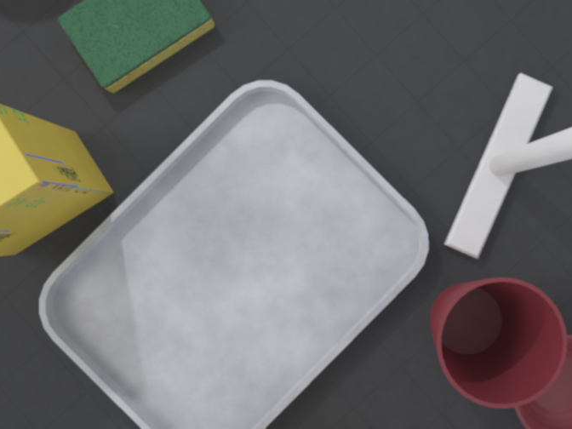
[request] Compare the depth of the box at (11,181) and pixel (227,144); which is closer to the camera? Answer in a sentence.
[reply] Checking the box at (11,181) against pixel (227,144), the one with less depth is the box at (11,181).
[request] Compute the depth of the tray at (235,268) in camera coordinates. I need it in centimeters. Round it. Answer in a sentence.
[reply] From where the picture was taken, the tray at (235,268) is about 60 centimetres away.
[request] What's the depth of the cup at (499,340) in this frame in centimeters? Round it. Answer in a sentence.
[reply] The distance between the lens and the cup at (499,340) is 58 centimetres.
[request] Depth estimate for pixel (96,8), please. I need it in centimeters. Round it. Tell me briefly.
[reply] Pixel (96,8) has a depth from the camera of 58 centimetres.
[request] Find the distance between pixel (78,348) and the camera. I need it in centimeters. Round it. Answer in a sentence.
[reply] By my estimate, pixel (78,348) is 60 centimetres from the camera.
